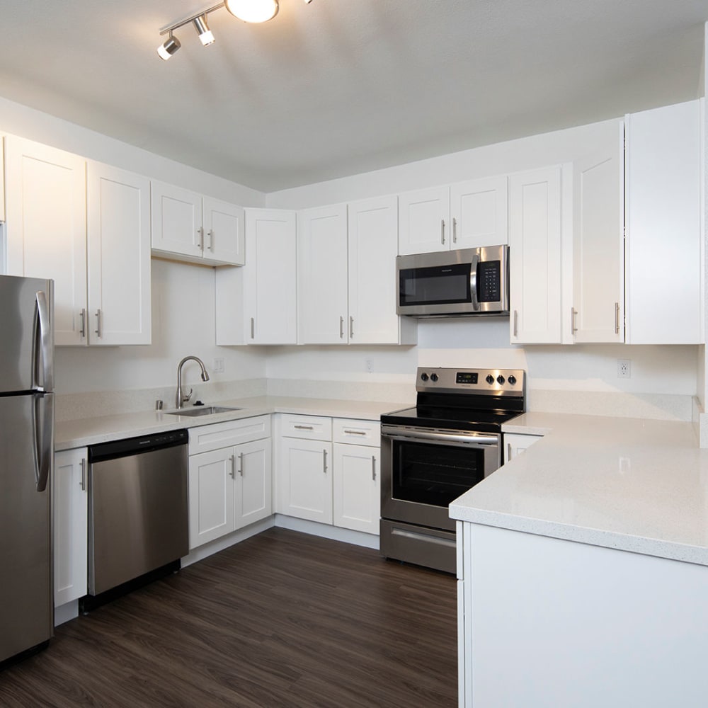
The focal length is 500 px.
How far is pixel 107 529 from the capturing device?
8.20 ft

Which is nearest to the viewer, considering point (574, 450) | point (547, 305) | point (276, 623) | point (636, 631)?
point (636, 631)

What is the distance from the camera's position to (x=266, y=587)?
2744mm

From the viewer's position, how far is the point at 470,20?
2006 mm

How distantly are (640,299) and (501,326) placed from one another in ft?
3.88

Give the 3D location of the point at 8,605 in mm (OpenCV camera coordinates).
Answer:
(-1393, 1014, 2010)

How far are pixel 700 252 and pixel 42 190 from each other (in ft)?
9.71

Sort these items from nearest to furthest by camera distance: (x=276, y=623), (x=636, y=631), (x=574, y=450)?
(x=636, y=631) → (x=574, y=450) → (x=276, y=623)

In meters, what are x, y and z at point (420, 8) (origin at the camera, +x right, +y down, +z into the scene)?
(0.26, -1.34, 1.94)

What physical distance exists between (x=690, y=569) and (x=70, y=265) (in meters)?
2.80

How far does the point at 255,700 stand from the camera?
6.15 feet

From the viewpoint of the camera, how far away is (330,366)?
13.2ft

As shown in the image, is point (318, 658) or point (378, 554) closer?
point (318, 658)

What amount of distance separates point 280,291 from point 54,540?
2.14 meters

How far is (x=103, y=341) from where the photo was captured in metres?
2.73

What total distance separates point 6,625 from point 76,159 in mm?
2190

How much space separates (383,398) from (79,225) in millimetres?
2245

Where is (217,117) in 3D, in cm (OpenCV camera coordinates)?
(-79, -136, 288)

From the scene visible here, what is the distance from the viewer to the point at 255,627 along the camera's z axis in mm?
2357

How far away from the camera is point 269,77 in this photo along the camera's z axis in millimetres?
2434

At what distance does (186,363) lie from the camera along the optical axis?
368 centimetres

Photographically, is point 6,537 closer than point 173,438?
Yes

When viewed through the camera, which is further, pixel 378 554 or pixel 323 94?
pixel 378 554
